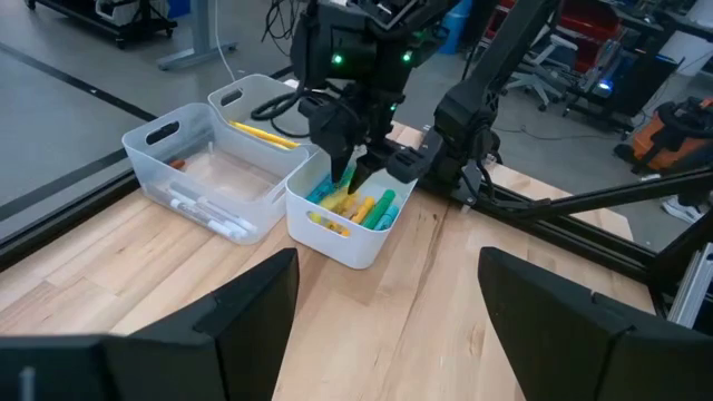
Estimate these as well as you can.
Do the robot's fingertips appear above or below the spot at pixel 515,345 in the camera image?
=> above
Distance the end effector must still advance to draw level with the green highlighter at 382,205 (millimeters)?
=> 400 mm
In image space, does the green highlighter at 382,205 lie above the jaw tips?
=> yep
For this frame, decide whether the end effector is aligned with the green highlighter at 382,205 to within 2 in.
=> nope
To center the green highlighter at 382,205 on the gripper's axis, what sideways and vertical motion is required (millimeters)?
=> 22 mm right and 128 mm down
